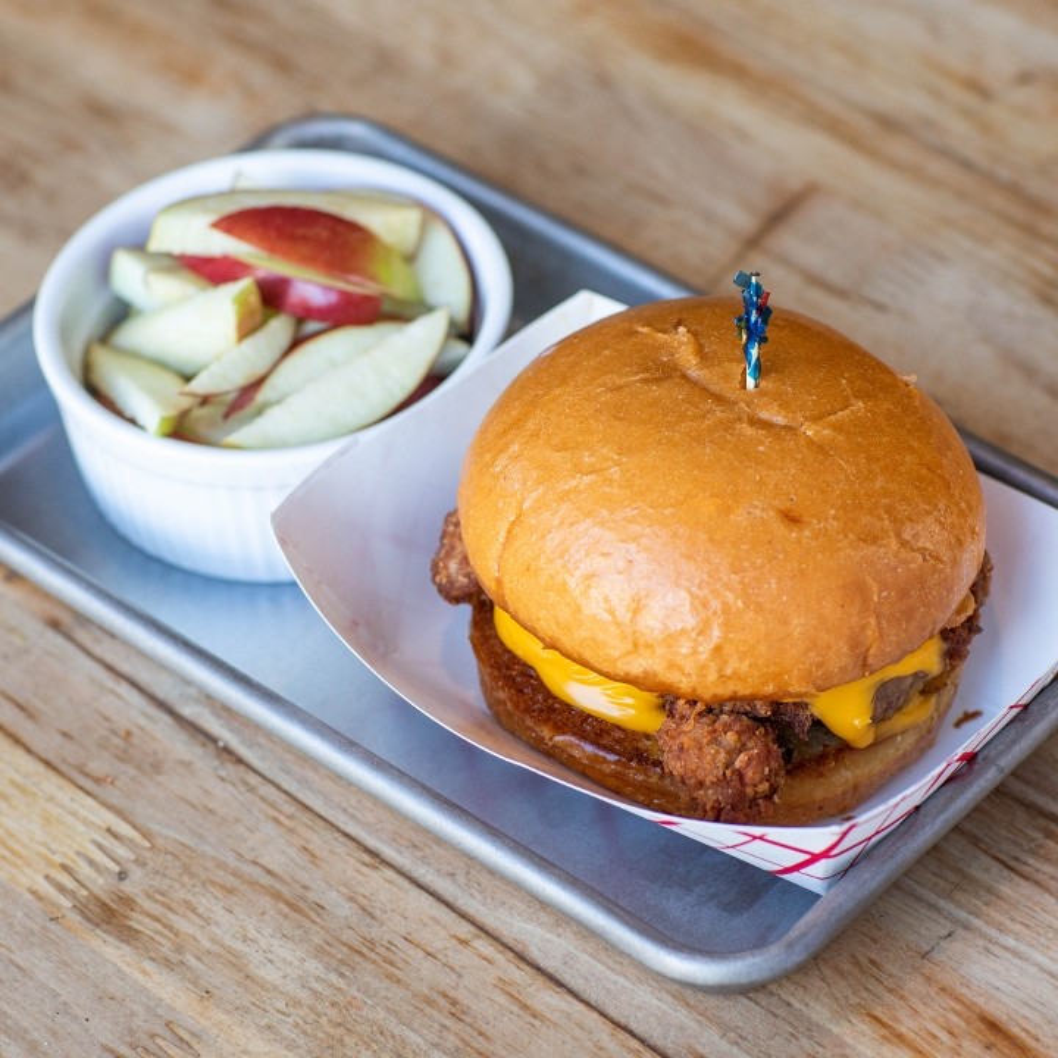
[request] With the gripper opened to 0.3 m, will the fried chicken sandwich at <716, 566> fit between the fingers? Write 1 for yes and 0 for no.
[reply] 1
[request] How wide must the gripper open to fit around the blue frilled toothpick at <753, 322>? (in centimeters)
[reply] I'd put it at 0.7 cm.
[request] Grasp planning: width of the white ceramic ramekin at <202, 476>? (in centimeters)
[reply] Looks like 10.6 cm.
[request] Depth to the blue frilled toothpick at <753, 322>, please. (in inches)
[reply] That's 19.3 in.
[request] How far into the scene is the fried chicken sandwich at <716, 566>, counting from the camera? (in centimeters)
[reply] The fried chicken sandwich at <716, 566> sits about 47.1 cm away.
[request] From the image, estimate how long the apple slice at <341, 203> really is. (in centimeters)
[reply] It's about 6.6 cm long.
